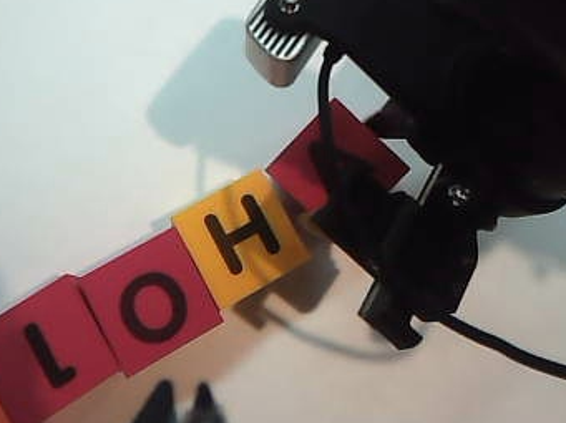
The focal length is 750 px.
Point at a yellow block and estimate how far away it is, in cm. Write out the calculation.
Pixel: (238, 233)
Opposite edges: (216, 193), (267, 284)
Size in the image = sqrt((267 - 216)^2 + (284 - 193)^2) = 104 px
True size ≈ 5.0 cm
Depth = focal length * true size / size in the image = 750 * 5.0 / 104 = 36.1 cm
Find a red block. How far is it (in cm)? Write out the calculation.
Pixel: (43, 354)
Opposite edges: (16, 306), (74, 399)
Size in the image = sqrt((74 - 16)^2 + (399 - 306)^2) = 110 px
True size ≈ 4.9 cm
Depth = focal length * true size / size in the image = 750 * 4.9 / 110 = 33.4 cm
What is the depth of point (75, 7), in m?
0.438
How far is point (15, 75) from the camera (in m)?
0.425
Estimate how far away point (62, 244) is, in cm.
40.3
